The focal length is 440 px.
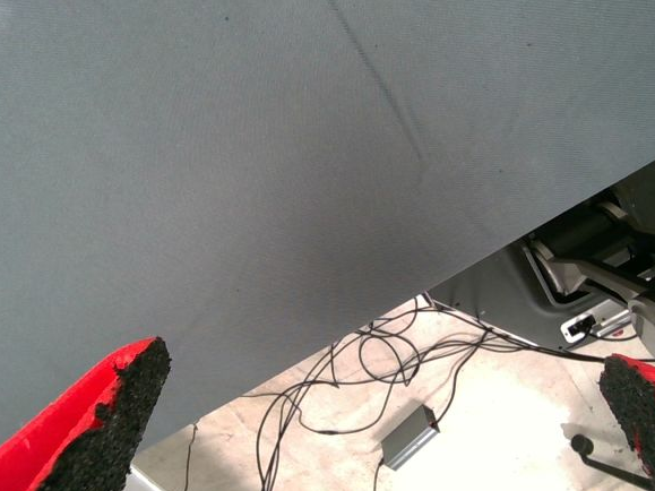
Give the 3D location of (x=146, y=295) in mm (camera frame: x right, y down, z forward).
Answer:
(-103, 29, 254)

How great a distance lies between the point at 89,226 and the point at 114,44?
93 millimetres

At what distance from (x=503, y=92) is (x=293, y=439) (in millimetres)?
1466

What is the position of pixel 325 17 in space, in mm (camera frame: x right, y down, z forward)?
(-1, -105, 204)

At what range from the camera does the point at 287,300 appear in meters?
0.258

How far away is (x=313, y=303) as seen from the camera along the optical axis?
258 millimetres

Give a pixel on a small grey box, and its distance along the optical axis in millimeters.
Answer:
(410, 436), 1386 millimeters

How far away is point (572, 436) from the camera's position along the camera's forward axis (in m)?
1.497

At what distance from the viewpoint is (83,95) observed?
0.214 metres

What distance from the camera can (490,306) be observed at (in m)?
0.924

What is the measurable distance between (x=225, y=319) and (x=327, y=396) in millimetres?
1223

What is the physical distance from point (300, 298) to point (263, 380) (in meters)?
0.064

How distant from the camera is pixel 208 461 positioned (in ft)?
4.932

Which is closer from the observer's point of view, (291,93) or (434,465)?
(291,93)

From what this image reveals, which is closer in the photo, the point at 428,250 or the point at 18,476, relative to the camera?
the point at 18,476

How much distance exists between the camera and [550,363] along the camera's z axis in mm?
1384

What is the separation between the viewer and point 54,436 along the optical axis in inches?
2.71

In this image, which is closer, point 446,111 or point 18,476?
point 18,476
